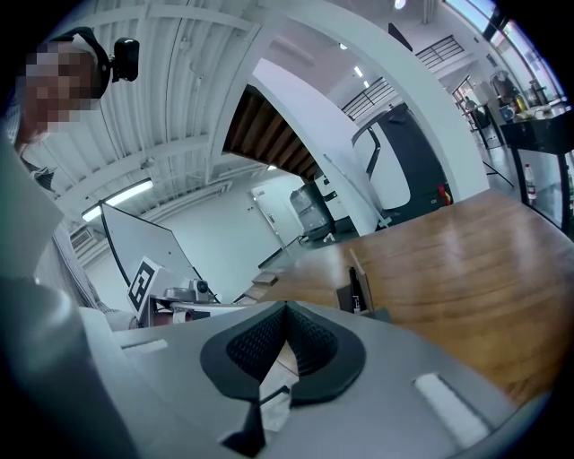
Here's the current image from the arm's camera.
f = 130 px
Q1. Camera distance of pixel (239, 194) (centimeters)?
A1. Roughly 354.0 centimeters.

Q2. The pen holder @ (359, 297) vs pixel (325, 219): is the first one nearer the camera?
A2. yes

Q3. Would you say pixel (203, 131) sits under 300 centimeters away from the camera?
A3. yes

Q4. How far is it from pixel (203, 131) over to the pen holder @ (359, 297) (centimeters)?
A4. It comes to 262.8 centimeters.

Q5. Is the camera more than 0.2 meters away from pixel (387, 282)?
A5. yes

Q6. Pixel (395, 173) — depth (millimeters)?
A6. Approximately 936 millimeters.

